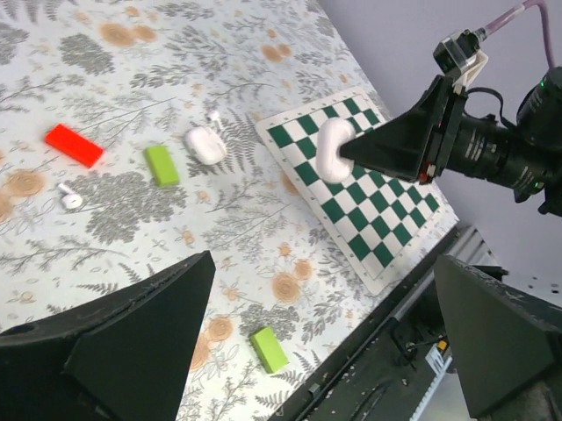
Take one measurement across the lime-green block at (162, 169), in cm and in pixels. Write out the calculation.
True size ~ 5.3 cm
Endpoints: (153, 147), (170, 185)
Size in pixels = sqrt((170 - 153)**2 + (185 - 147)**2) = 42 px
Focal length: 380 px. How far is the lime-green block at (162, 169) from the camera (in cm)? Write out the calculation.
Distance from the camera = focal length * true size / size in pixels = 380 * 5.3 / 42 = 48.0 cm
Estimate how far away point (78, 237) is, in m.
0.383
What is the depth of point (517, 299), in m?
0.097
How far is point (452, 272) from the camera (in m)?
0.129
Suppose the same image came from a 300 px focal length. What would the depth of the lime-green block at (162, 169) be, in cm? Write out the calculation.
Distance from the camera = focal length * true size / size in pixels = 300 * 5.3 / 42 = 37.9 cm
